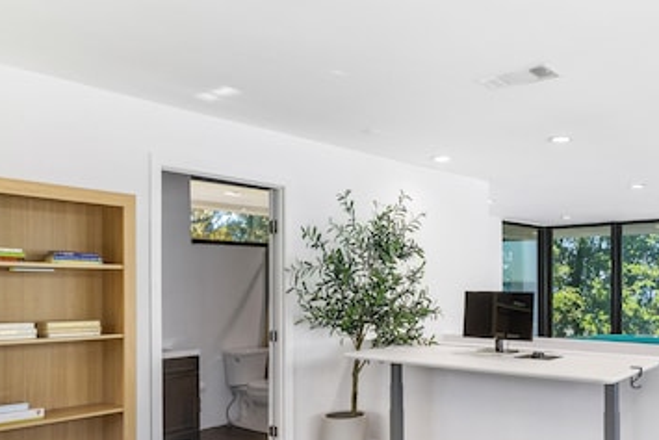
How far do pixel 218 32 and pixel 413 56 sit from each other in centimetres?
90

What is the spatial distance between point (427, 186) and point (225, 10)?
344 centimetres

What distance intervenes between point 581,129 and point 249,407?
3758 millimetres

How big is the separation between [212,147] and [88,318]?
4.39 ft

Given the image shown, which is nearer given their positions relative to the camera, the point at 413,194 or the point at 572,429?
the point at 572,429

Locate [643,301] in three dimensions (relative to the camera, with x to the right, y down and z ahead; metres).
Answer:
(4.97, 1.28, 9.23)

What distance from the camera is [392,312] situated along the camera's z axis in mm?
4457

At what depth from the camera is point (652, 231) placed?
9.29 meters

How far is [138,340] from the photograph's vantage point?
12.4 ft

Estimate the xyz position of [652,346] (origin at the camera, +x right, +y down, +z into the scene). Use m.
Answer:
(2.33, 0.90, 4.16)

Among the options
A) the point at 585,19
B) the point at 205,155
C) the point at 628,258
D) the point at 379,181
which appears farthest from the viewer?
the point at 628,258

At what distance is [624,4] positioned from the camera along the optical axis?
242cm

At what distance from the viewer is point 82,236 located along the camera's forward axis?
11.9 ft

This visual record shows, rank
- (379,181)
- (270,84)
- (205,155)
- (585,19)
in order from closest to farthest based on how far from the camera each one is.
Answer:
(585,19) → (270,84) → (205,155) → (379,181)

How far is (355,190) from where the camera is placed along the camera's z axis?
16.9 ft

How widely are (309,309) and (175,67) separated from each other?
75.6 inches

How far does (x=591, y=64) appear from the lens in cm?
303

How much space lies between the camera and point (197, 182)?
6.12 metres

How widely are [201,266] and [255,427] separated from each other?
5.12ft

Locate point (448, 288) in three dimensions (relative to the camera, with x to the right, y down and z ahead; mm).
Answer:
(1154, 665, 5874)

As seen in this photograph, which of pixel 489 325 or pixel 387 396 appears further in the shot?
pixel 387 396

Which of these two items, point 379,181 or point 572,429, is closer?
point 572,429

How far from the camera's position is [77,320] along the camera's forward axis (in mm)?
3521
